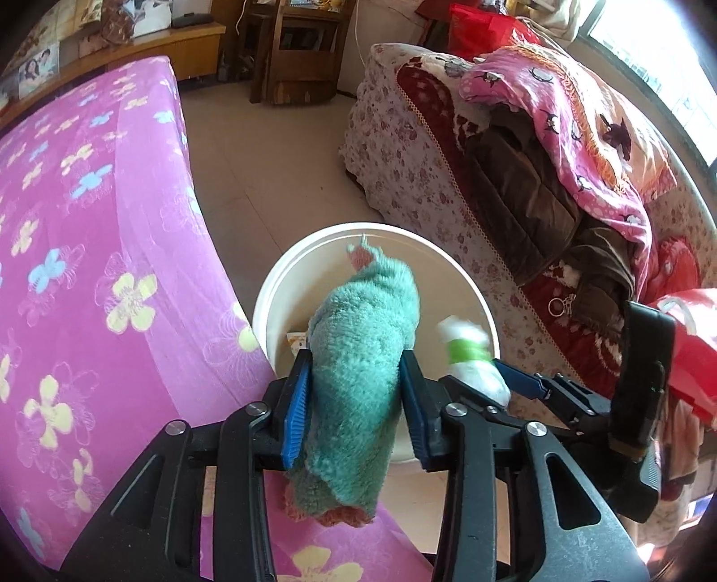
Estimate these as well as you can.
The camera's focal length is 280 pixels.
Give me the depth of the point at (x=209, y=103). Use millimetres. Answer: Looks like 954 mm.
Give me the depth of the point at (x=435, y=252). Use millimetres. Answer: Looks like 326 mm.
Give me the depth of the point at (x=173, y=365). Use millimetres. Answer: Looks like 115 mm.
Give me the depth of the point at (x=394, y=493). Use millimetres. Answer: Looks like 506 mm.
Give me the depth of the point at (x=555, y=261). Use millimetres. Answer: Looks like 400 mm.
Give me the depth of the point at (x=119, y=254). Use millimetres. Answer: Looks like 128 mm.
